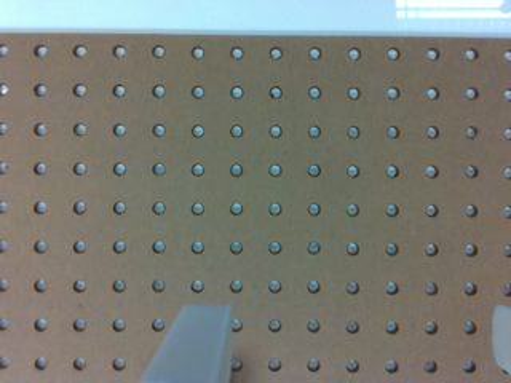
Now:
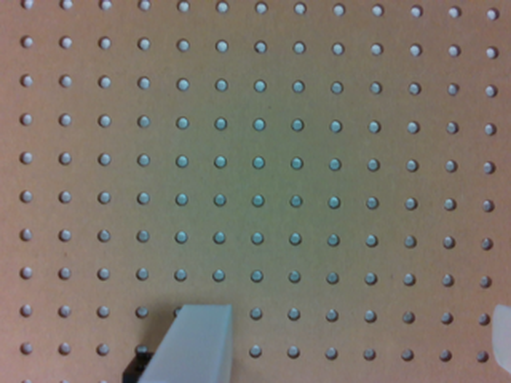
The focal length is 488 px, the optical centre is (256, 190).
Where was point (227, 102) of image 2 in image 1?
[243, 148]
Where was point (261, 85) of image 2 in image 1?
[276, 130]
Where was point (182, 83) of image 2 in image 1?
[197, 130]
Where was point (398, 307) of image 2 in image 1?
[419, 354]
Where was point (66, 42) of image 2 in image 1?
[80, 90]
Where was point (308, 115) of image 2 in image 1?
[325, 160]
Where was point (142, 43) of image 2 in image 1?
[157, 91]
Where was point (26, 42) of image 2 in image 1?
[39, 90]
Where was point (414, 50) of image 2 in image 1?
[431, 93]
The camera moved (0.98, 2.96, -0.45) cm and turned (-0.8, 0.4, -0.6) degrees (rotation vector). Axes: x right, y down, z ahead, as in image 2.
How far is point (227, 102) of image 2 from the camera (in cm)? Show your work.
Same point in image 1: (243, 148)
Lens distortion: small
Without the rotation = (243, 148) rotated by (0.8, -0.4, 0.6) degrees = (240, 141)
Disparity in y = 141 - 102 = 39 px
Pixels from centre = 141 - 190 = -49 px
Depth = (focal length · move down - pixels from centre · move ahead) / disparity = (488 · 2.96 - (-49) · (-0.45)) / 39 = (1444.48 - 22.05) / 39 = 1422.43 / 39 = 36.5 cm
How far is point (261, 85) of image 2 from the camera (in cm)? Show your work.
Same point in image 1: (276, 130)
Lens distortion: small
Without the rotation = (276, 130) rotated by (0.8, -0.4, 0.6) degrees = (273, 123)
Disparity in y = 123 - 85 = 38 px
Pixels from centre = 123 - 190 = -67 px
Depth = (focal length · move down - pixels from centre · move ahead) / disparity = (488 · 2.96 - (-67) · (-0.45)) / 38 = (1444.48 - 30.15) / 38 = 1414.33 / 38 = 37.2 cm
